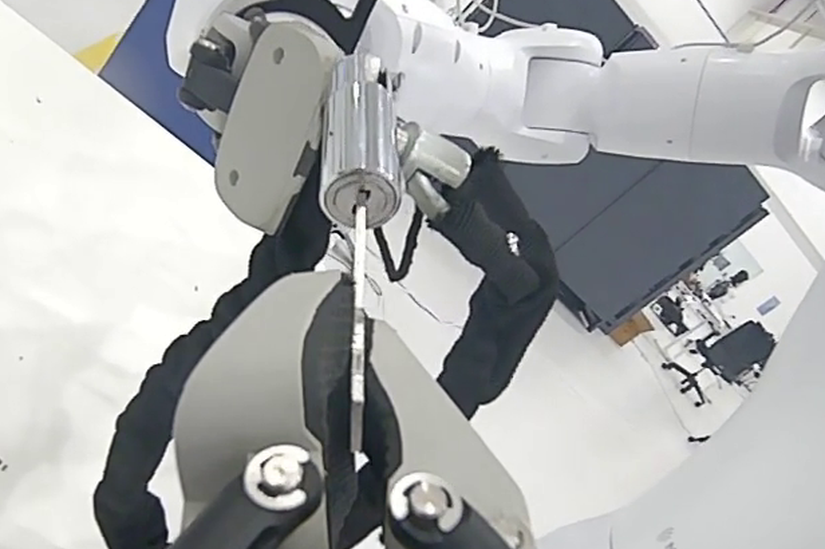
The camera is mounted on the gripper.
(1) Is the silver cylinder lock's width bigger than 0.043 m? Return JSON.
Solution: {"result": false}
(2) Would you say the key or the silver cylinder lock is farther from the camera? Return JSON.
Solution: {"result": "silver cylinder lock"}
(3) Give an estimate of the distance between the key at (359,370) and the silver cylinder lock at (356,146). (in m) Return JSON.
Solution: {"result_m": 0.058}
